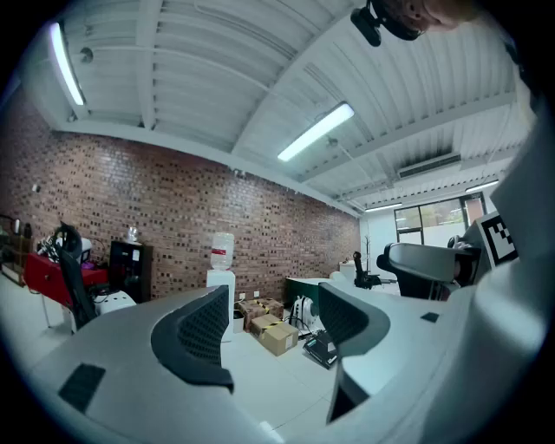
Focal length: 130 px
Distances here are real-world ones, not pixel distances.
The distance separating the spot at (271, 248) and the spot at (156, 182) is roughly 2.1 metres.
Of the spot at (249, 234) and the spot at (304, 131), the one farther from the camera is the spot at (249, 234).
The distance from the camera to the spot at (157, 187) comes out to 1.4 metres.
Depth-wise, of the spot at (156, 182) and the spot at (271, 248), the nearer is the spot at (156, 182).
